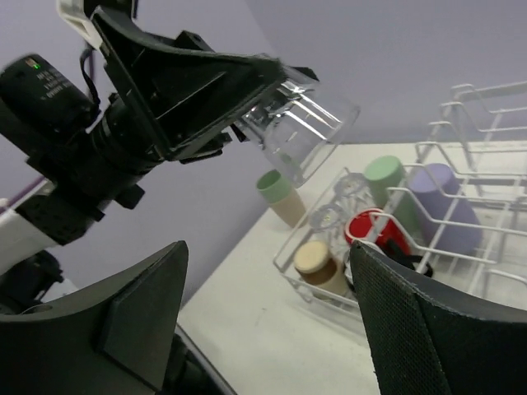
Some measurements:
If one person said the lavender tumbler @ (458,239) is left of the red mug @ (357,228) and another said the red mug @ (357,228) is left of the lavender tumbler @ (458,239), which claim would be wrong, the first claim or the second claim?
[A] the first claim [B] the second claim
A
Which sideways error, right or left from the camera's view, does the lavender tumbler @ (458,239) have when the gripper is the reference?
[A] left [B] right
B
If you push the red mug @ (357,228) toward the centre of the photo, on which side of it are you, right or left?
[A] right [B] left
A
